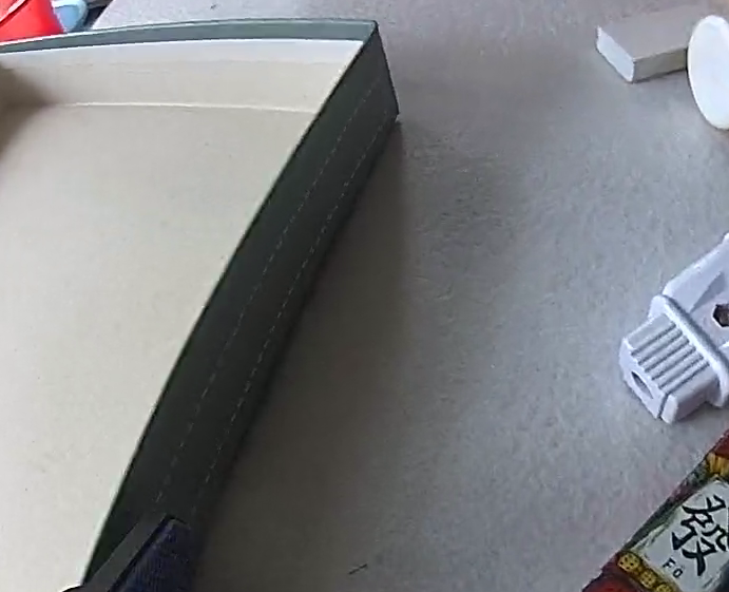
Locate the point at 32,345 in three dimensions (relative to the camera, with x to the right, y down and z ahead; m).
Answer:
(-0.103, 0.014, 0.181)

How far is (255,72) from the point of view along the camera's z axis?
0.684 feet

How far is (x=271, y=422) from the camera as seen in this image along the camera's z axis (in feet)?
0.507

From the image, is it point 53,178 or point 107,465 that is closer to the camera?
point 107,465

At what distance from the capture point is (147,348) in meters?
0.170

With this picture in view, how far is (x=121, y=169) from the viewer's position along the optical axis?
218 mm

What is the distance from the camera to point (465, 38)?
0.730ft

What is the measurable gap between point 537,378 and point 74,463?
0.394 ft

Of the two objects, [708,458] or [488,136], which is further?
[488,136]

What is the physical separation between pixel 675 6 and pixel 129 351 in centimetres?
22.8

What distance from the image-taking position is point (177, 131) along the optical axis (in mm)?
224

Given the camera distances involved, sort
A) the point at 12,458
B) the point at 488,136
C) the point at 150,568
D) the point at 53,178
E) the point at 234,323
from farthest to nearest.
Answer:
1. the point at 53,178
2. the point at 488,136
3. the point at 12,458
4. the point at 234,323
5. the point at 150,568

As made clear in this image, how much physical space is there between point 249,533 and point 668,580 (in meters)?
0.091

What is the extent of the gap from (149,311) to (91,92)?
12.5 cm

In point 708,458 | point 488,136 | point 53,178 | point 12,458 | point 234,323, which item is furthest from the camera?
point 53,178

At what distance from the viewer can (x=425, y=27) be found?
23.1 centimetres

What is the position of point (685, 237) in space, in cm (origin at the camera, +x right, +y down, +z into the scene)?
(8.4, -1.6, 15.6)

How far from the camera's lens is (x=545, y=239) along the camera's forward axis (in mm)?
166

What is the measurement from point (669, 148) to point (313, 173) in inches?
4.11

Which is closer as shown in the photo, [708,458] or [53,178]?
[708,458]

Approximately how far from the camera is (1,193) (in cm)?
23.1

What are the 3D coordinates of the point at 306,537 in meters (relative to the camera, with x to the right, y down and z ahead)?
(-0.014, 0.053, 0.137)

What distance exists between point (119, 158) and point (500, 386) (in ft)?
0.526
